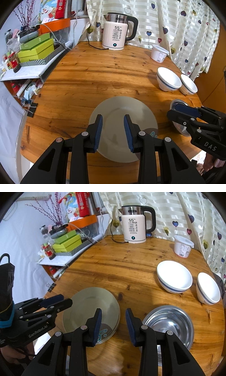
**For this photo, is the white electric kettle near 134,227 or the steel bowl near 169,323 closer to the camera?
[A] the white electric kettle
[B] the steel bowl**
B

**For this photo, is the table near 120,262 or the patterned plate near 104,331 closer to the camera?
[A] the patterned plate
[B] the table**
A

**For this photo, is the larger near 174,276 or the white plastic tub near 182,246 closer to the camera?
[A] the white plastic tub
[B] the larger**
B

